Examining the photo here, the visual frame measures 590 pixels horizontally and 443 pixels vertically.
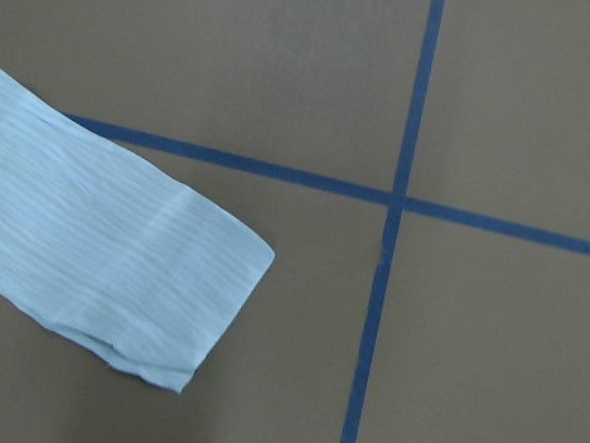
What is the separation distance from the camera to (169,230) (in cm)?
38.9

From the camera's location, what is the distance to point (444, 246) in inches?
15.89

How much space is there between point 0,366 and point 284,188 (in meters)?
0.21

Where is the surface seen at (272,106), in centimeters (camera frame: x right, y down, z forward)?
(-1.6, -8.1, 40.6)

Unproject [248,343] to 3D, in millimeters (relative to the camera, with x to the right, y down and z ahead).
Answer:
(-30, 80, 388)

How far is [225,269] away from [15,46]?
0.21 meters

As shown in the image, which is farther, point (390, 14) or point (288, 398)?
point (390, 14)

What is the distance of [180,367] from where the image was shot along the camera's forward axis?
14.95 inches

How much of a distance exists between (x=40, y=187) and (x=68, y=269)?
0.06 meters

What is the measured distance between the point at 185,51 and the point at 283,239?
14.9 centimetres

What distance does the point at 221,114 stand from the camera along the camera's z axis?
40.3 cm

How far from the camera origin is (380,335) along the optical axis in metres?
0.39

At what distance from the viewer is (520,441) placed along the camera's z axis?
39.3 cm

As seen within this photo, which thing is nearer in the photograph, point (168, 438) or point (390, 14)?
point (168, 438)

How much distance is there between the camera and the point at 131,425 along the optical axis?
0.38 metres

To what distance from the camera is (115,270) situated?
0.38 m

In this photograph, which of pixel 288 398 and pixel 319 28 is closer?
pixel 288 398

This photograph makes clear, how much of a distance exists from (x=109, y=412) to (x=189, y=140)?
18.3cm

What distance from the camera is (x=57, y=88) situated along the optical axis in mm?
397

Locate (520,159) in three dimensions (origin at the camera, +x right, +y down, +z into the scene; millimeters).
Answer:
(161, -44, 414)

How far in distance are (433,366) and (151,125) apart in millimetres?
251
